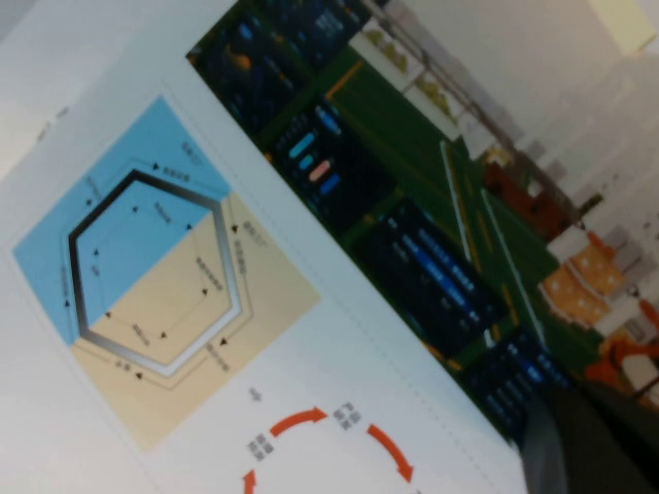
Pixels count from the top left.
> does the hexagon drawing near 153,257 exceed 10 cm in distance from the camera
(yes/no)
Yes
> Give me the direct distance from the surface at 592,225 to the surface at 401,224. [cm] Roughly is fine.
4 cm
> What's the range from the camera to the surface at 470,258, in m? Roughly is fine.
0.14 m
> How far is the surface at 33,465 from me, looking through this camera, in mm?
166 mm
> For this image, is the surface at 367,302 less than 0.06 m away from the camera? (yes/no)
No
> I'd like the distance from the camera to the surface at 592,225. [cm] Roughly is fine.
13 cm
